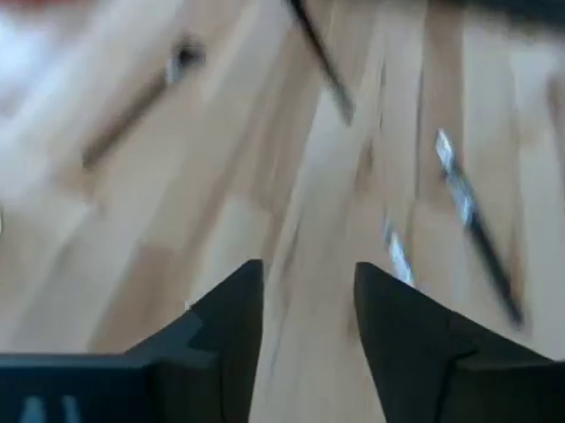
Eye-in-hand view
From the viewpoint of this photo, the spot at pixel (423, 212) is 11.6 inches away.
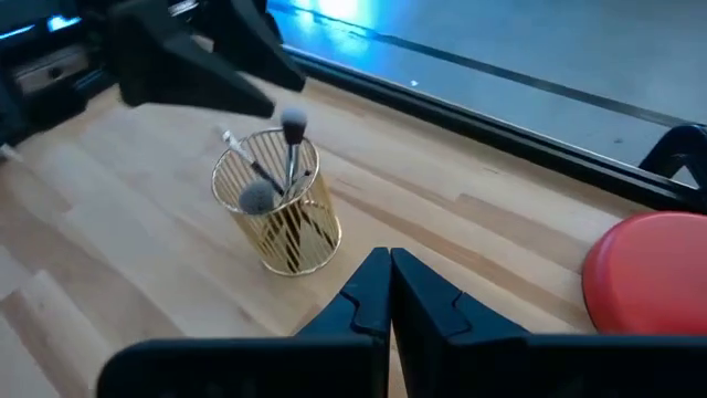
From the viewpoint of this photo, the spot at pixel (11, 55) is 5.5 inches away.
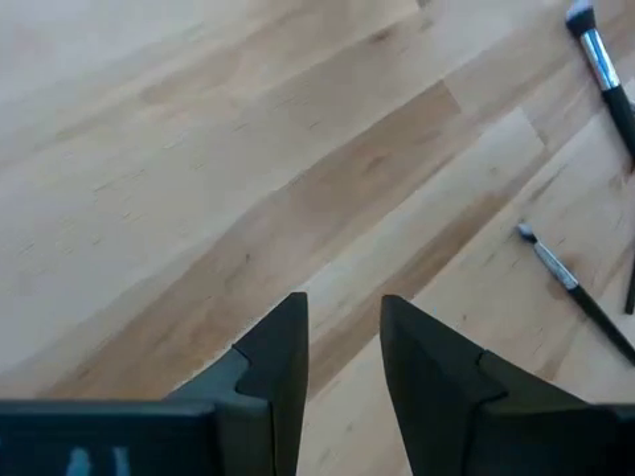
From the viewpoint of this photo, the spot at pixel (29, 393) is 6.0 inches away.
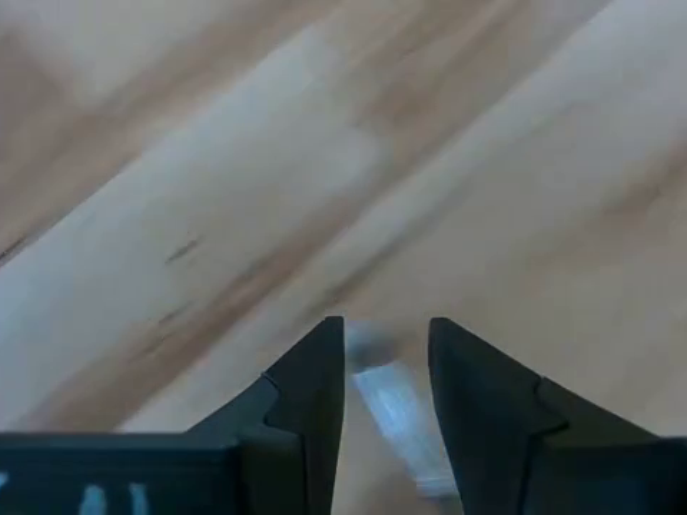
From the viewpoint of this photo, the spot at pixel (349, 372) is 4.6 inches away.
